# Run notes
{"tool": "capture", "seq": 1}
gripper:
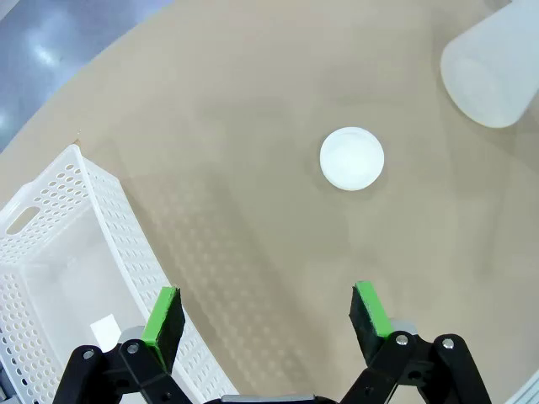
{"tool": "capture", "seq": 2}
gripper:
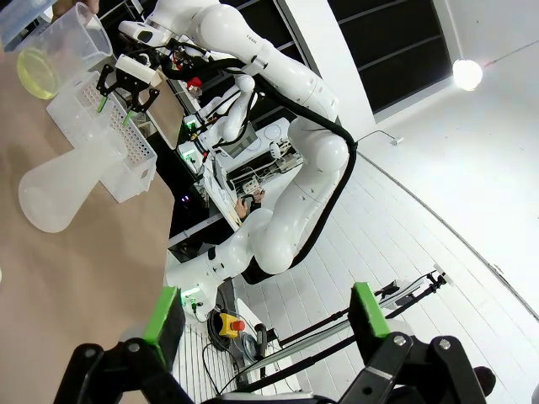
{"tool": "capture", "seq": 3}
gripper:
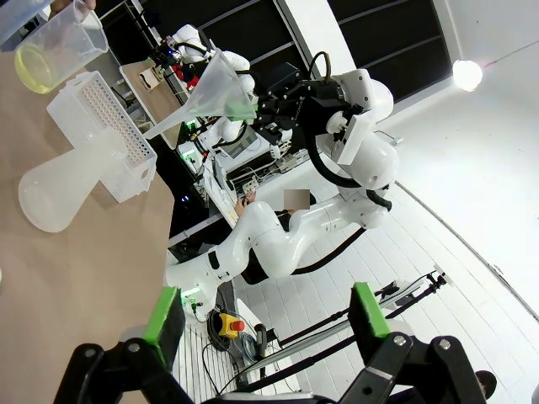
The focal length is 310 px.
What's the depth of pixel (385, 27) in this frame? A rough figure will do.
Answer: Close to 376 cm.
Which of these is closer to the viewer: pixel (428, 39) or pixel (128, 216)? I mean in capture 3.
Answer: It's pixel (128, 216).
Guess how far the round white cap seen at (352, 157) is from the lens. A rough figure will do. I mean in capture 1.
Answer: Around 25 cm.
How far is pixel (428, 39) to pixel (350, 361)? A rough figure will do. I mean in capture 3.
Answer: 471 cm
